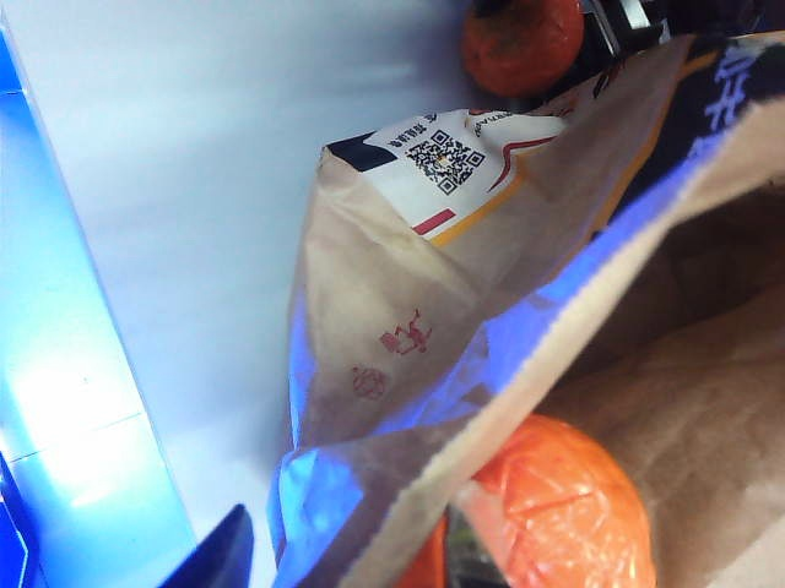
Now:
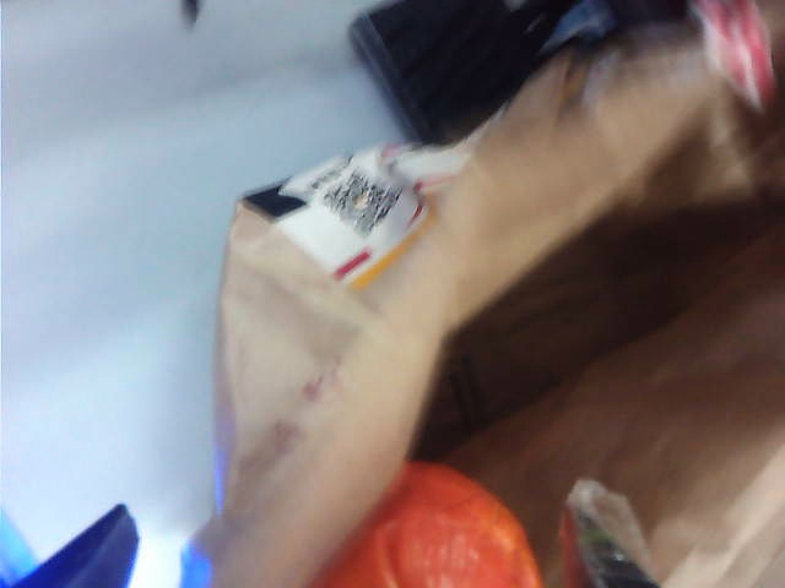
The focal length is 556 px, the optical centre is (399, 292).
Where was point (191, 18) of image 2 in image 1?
out of view
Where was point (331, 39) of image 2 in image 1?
hidden
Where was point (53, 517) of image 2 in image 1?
[182, 415]
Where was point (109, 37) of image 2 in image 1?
out of view
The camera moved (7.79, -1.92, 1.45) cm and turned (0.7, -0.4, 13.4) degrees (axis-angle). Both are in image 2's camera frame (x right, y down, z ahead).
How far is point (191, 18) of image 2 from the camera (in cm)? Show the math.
Match in image 1: out of view, so can't triangulate
Depth by eye ≈ 34.0 cm
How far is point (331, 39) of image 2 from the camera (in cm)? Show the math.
Match in image 1: hidden, so can't triangulate
Depth by eye ≈ 38.7 cm
